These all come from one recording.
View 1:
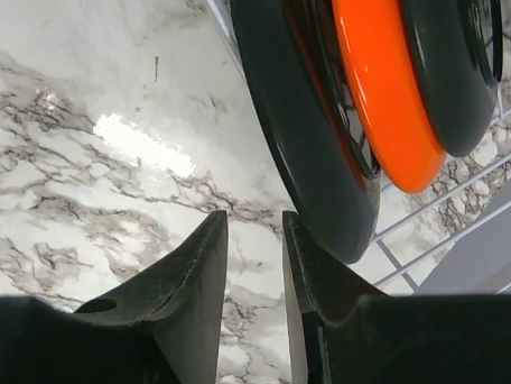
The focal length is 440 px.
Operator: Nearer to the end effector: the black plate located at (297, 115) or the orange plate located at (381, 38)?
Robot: the black plate
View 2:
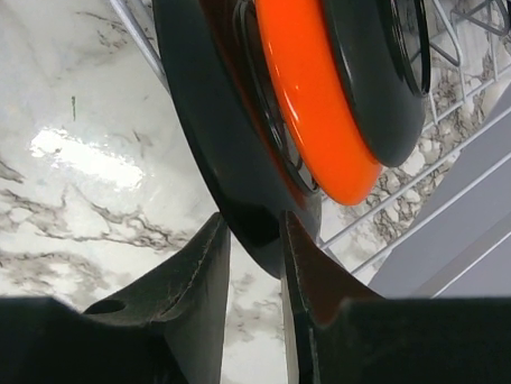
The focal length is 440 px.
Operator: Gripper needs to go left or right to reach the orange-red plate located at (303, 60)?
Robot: right
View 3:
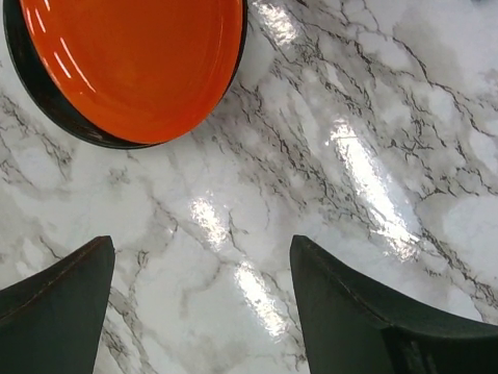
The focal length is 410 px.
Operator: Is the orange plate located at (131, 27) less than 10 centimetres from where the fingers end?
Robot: no
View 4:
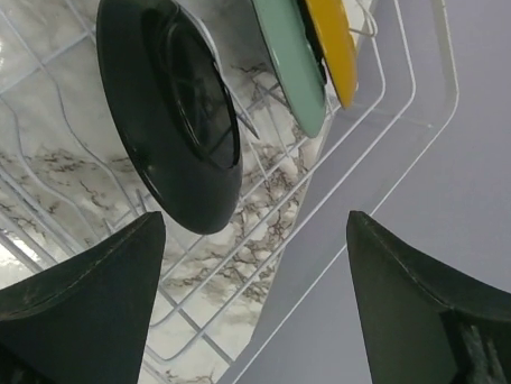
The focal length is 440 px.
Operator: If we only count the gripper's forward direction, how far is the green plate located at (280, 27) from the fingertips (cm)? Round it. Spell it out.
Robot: twelve centimetres
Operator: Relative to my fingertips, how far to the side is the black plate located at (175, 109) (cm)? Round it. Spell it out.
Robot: four centimetres to the left
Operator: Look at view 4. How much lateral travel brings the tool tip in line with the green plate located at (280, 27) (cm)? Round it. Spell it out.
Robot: one centimetre to the right
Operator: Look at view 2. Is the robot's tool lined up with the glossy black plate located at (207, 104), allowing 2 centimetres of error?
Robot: no
